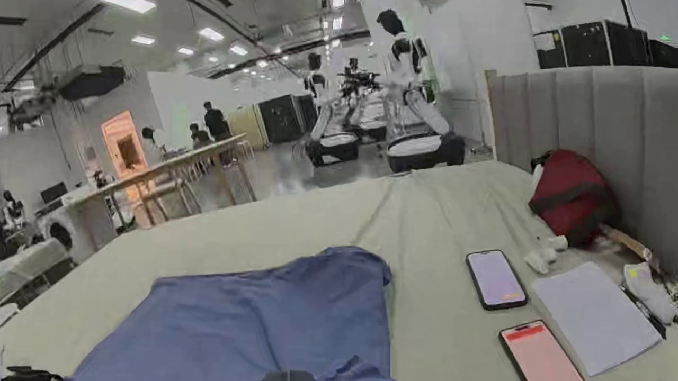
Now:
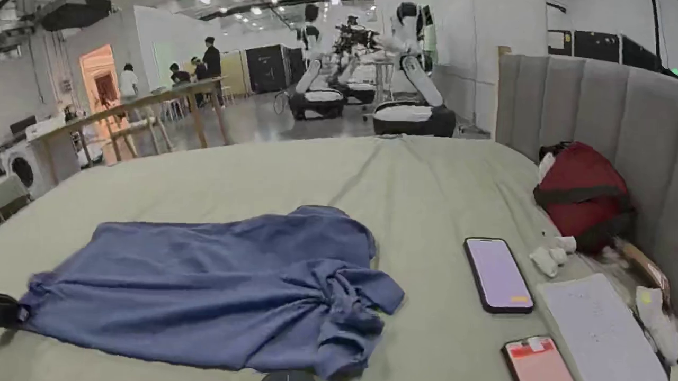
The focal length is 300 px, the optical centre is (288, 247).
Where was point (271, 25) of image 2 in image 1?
[279, 76]
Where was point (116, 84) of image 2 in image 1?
[138, 147]
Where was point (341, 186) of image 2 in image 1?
[360, 226]
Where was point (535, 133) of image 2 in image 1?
[527, 146]
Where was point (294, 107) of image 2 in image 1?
[312, 154]
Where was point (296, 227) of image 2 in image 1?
[323, 264]
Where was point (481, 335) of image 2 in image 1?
[481, 329]
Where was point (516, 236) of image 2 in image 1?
[512, 245]
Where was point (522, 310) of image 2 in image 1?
[516, 304]
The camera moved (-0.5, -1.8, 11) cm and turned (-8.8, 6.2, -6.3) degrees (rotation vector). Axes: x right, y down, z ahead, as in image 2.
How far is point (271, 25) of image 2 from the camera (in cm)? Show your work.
Same point in image 1: (279, 76)
Lens distortion: too large to triangulate
Estimated depth ≈ 652.2 cm
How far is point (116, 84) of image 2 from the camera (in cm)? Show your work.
Same point in image 1: (138, 147)
Lens distortion: too large to triangulate
Estimated depth ≈ 583.4 cm
